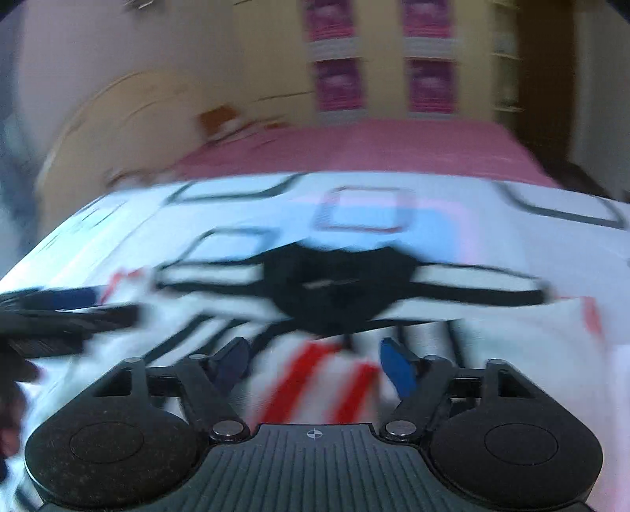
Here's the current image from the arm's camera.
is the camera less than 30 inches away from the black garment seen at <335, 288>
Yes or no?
Yes.
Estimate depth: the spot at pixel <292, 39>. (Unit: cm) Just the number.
176.1
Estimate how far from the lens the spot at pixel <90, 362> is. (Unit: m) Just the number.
0.214
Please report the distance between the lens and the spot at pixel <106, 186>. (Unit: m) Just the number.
1.025
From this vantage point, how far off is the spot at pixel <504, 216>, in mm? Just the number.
317
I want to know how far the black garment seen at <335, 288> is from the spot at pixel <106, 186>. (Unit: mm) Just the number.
1281
